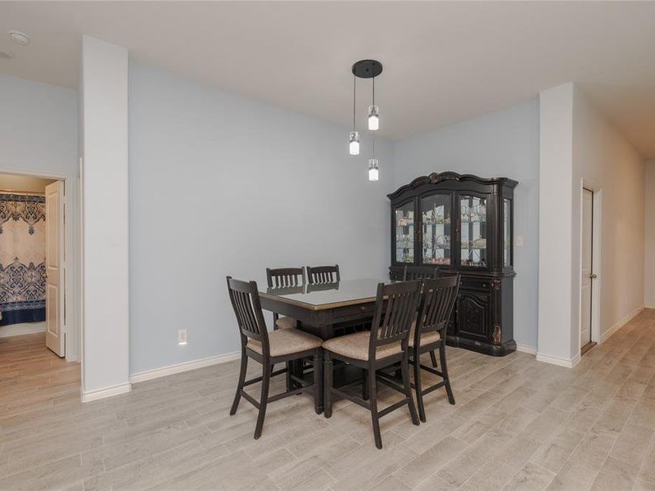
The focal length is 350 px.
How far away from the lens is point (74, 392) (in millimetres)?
2934

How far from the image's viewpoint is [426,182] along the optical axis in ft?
14.6

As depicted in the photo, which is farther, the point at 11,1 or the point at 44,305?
the point at 44,305

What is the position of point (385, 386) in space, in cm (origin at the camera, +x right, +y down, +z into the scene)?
(49, 119, 294)

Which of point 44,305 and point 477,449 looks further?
point 44,305

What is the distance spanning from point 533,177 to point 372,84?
6.79 feet

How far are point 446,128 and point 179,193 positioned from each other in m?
3.48

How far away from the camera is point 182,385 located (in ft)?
10.0

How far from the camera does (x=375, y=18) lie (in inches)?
97.5

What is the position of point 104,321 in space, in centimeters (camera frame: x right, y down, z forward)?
(-177, 60, 285)

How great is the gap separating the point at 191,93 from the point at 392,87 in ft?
6.53

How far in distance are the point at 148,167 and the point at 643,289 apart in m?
8.21

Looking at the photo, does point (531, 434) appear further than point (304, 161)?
No

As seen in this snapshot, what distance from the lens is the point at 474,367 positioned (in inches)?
134

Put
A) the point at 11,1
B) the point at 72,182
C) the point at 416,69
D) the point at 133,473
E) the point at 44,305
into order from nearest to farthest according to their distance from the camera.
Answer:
the point at 133,473
the point at 11,1
the point at 416,69
the point at 72,182
the point at 44,305

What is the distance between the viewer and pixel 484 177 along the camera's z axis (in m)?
4.25

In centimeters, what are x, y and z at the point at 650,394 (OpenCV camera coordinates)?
(262, 121, 275)

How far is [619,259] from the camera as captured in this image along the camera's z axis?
4.98 m

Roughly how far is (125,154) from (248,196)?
1207mm

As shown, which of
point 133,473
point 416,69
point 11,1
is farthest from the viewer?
point 416,69

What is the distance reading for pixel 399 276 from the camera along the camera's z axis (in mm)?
4757

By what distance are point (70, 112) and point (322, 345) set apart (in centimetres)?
352

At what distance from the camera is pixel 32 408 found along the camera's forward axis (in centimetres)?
265
